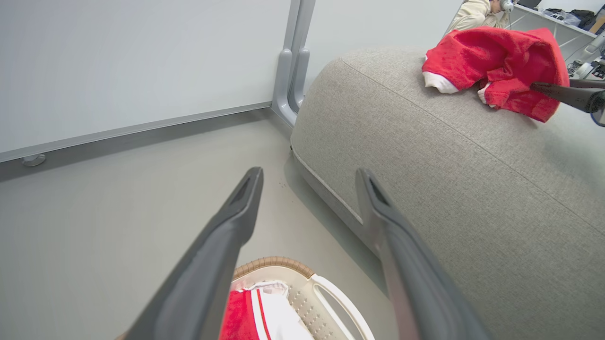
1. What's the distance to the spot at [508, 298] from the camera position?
27.3 cm or so.
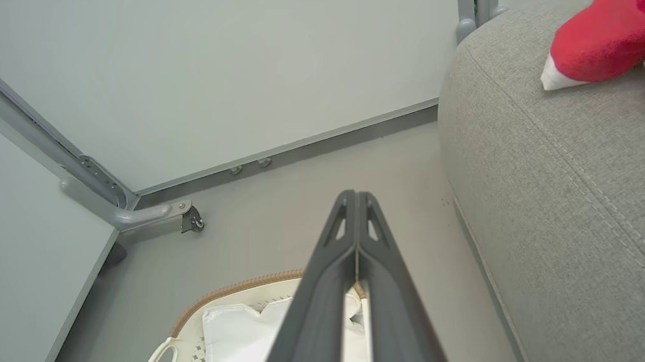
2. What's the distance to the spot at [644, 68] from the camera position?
19.3 cm or so.
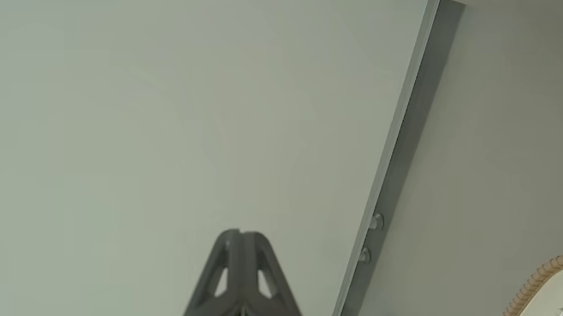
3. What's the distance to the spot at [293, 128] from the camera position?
74.4 cm or so.
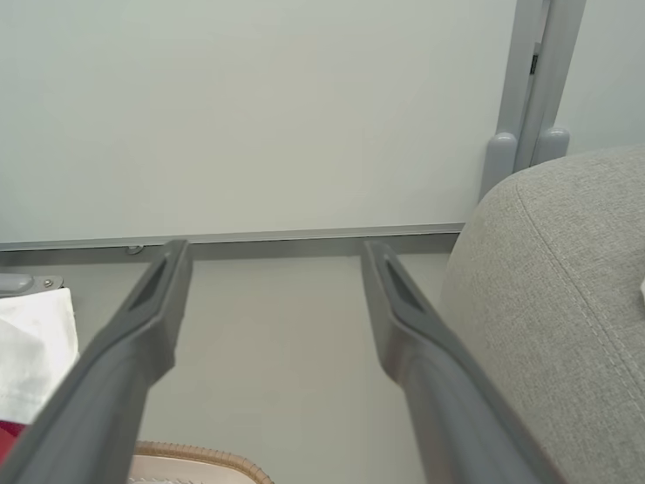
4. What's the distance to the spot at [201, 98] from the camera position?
60.2 cm or so.
